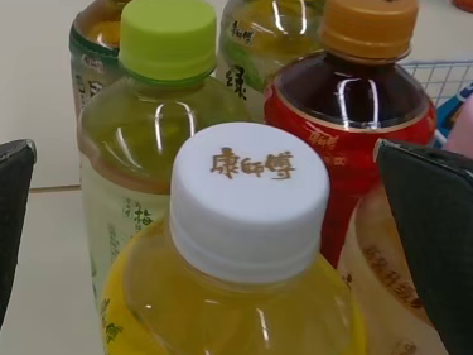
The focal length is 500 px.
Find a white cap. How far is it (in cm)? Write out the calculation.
Pixel: (247, 182)
Edge pixels: (239, 281), (257, 124)
Size in pixels = √((257 - 239)² + (281 - 124)²) = 158 px
Real size ≈ 3.1 cm
Distance = focal length × real size / size in pixels = 500 × 3.1 / 158 = 9.8 cm
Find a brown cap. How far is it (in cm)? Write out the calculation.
Pixel: (368, 22)
Edge pixels: (325, 11), (413, 30)
Size in pixels = √((413 - 325)² + (30 - 11)²) = 90 px
Real size ≈ 2.8 cm
Distance = focal length × real size / size in pixels = 500 × 2.8 / 90 = 15.6 cm
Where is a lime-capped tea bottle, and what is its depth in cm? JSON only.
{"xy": [135, 125], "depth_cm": 15.4}
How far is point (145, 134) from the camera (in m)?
0.153
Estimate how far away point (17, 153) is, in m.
0.090
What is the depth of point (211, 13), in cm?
15.2
